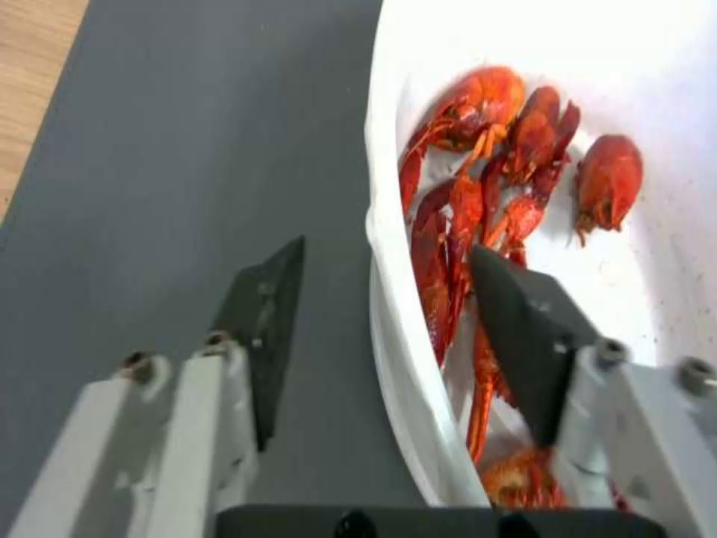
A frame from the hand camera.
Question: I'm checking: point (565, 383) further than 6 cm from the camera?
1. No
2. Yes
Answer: 2.

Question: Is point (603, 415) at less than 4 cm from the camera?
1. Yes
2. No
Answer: 2.

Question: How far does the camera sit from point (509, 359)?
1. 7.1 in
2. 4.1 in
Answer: 2.

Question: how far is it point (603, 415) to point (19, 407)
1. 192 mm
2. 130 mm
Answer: 1.

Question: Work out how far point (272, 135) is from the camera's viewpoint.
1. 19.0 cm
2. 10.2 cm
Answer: 1.

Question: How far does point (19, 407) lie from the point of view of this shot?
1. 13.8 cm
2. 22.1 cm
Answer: 1.

